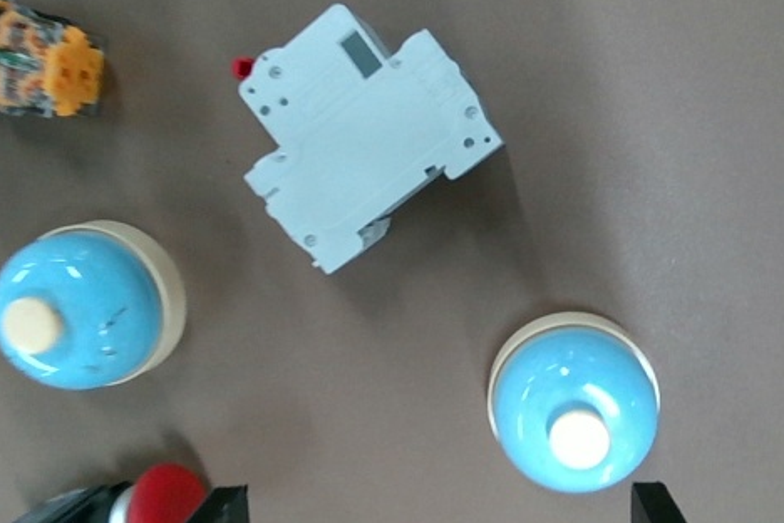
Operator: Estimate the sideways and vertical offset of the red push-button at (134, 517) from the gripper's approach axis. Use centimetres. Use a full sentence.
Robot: To line the gripper up with the red push-button at (134, 517) in its own frame, it should move 11.6 centimetres left and 4.3 centimetres down.
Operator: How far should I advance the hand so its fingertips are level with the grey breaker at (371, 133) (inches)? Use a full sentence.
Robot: Moving straight along its axis, the tool tip reaches the level of the grey breaker at (371, 133) after 2.1 inches.
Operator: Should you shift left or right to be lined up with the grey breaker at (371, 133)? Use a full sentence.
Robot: Compared with the jaws, the grey breaker at (371, 133) is off to the left.
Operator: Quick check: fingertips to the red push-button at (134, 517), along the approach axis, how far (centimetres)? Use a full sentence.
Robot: Projected onto the approach axis, the distance from the fingertips to the red push-button at (134, 517) comes to 6.8 centimetres.
